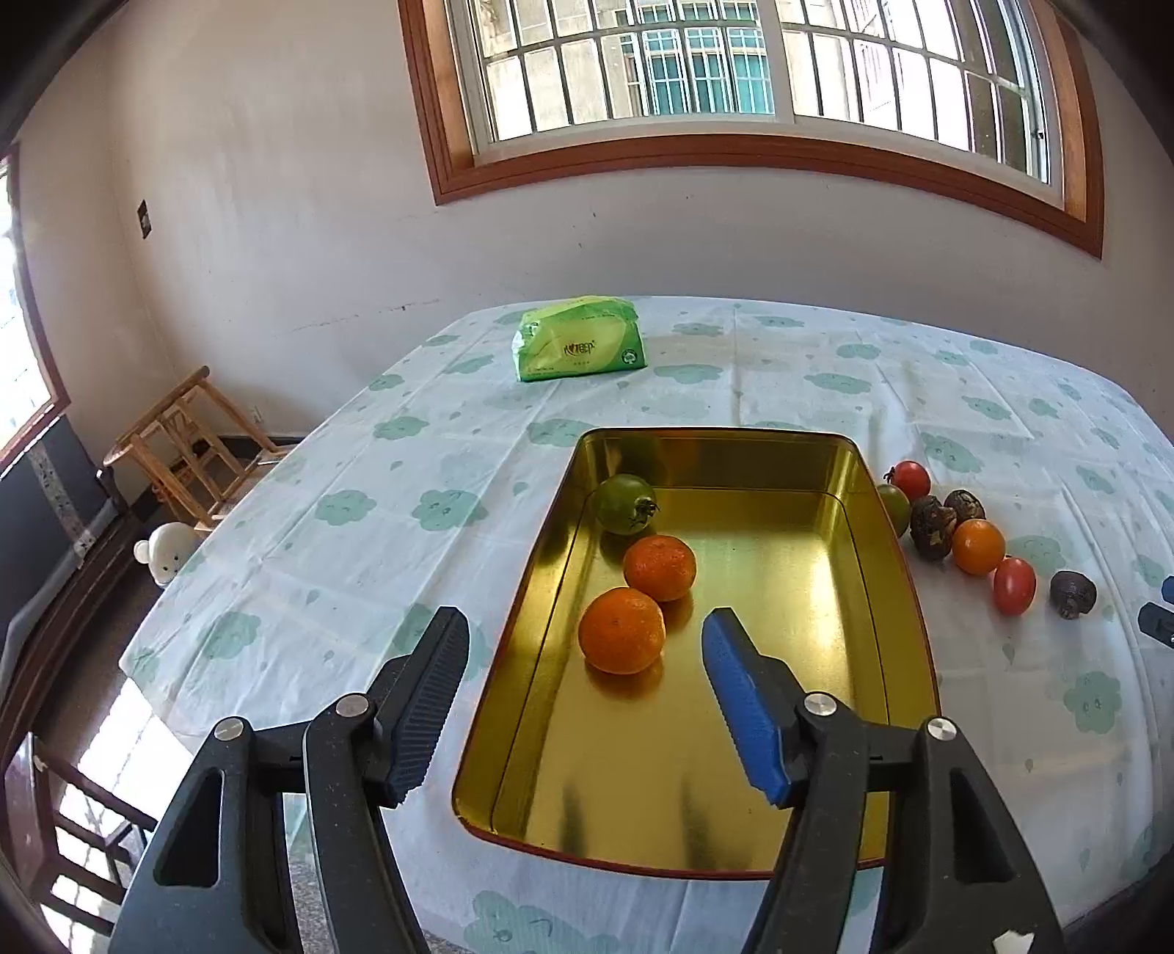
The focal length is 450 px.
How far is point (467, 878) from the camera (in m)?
0.135
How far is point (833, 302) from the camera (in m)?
0.723
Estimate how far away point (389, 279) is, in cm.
101.2
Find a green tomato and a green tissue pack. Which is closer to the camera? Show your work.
Green tomato: pixel (624, 503), depth ≈ 25.9 cm
Green tissue pack: pixel (579, 346), depth ≈ 44.1 cm
Compare the depths: 25.9 < 44.1
Answer: green tomato
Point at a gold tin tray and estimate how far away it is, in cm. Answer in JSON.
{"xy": [866, 624], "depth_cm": 19.9}
